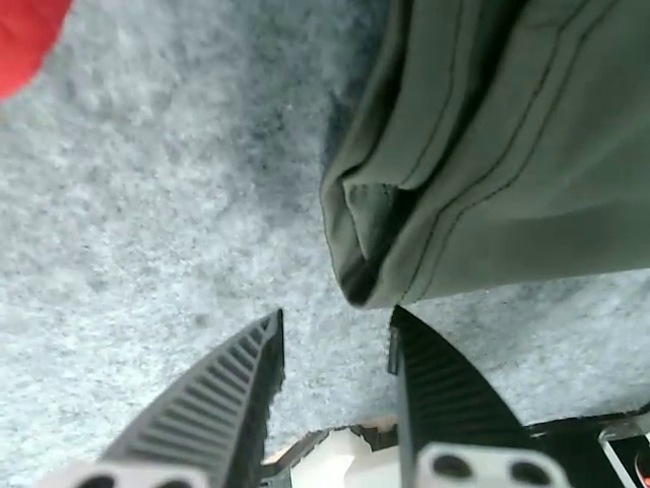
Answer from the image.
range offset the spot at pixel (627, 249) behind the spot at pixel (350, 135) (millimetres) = 42
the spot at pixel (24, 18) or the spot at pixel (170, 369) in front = spot at pixel (24, 18)
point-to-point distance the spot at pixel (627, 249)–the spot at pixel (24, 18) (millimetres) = 177
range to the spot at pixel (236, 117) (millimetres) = 109
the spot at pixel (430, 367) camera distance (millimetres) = 102
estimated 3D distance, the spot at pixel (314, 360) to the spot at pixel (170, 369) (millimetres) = 55
